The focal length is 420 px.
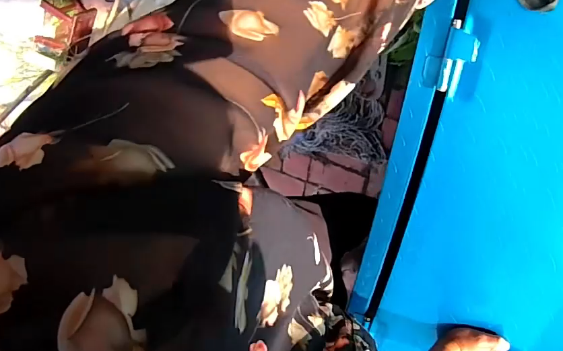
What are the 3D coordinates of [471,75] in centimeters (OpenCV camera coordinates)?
(22.2, -12.2, 44.4)

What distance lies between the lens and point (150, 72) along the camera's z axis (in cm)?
15.3

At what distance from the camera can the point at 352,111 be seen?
1.161 meters

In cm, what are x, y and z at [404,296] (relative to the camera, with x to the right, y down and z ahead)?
(19.4, 19.2, 62.0)

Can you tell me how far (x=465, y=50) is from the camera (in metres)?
0.440

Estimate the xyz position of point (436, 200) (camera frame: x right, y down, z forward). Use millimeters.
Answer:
(206, 32, 528)

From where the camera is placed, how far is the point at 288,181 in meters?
1.445

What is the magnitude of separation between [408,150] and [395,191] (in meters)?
0.067

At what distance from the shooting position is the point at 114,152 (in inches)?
4.70

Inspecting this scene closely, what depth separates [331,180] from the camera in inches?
51.92

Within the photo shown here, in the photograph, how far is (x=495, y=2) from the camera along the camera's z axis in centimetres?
39.6

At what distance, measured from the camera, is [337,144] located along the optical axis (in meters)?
1.221

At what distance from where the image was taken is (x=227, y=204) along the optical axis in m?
0.136
